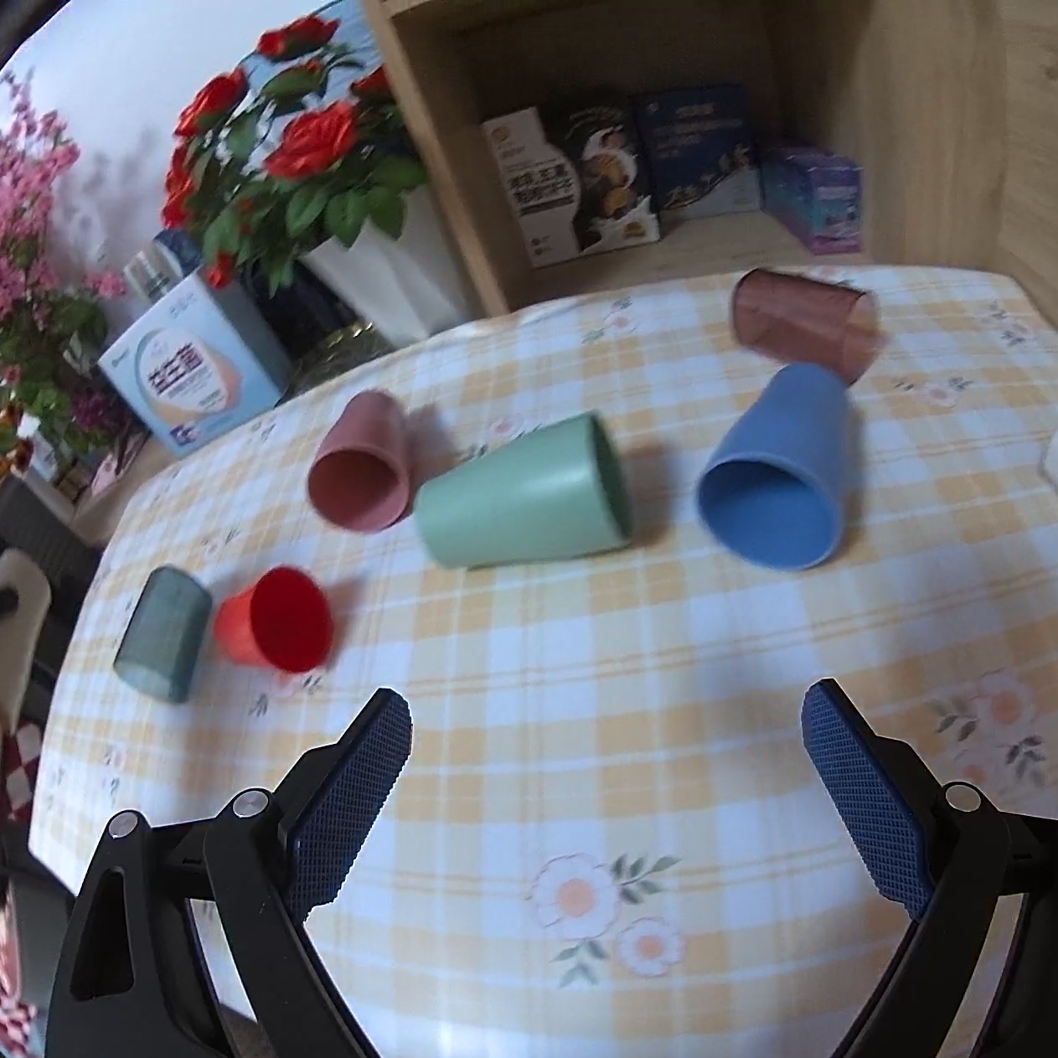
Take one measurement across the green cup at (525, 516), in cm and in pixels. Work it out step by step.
True span ≈ 6.1 cm
Edge pixels: (503, 447), (539, 561)
Span in pixels = √((539 − 503)² + (561 − 447)²) = 120 px
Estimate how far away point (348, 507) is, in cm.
33.9
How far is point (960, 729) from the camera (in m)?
0.183
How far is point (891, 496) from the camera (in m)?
0.261
